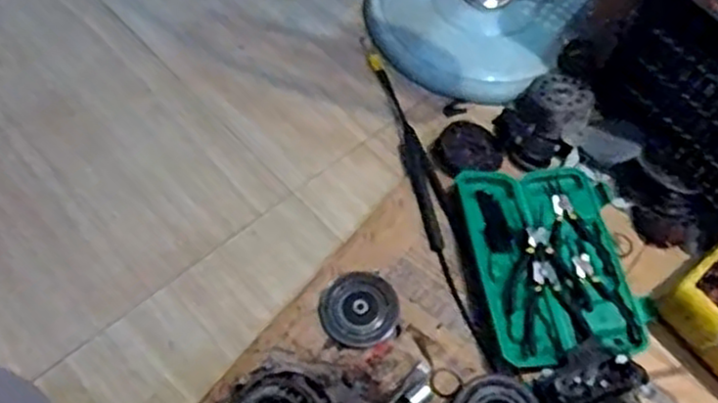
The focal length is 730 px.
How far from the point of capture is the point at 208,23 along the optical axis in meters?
1.281

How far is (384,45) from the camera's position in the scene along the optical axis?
4.057 feet

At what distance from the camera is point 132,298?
3.274 ft

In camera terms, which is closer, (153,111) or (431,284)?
(431,284)

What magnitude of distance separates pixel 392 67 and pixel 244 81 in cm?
24.8

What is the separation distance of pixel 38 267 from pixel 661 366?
33.33 inches

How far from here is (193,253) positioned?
1028 mm

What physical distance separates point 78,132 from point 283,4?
1.420 feet

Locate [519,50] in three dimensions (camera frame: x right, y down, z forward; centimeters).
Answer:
(27.1, -25.4, 123.3)

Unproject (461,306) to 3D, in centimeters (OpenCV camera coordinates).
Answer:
(14.0, 14.4, 100.6)

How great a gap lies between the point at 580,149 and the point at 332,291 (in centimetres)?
46.5

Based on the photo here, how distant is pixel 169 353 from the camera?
95.6cm

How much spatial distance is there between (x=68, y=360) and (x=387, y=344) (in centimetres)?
41.2

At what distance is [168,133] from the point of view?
3.738 feet

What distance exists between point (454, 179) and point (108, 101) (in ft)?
1.848

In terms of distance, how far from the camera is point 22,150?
1109 mm

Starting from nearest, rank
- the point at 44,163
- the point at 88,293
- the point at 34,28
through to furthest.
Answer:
the point at 88,293
the point at 44,163
the point at 34,28

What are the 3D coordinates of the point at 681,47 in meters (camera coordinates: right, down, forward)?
(0.451, -0.216, 1.026)

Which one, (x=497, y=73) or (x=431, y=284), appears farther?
(x=497, y=73)

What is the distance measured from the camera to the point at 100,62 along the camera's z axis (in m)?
1.205

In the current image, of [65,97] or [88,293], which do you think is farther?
[65,97]

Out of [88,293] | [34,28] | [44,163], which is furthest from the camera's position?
[34,28]

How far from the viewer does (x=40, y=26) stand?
1219mm
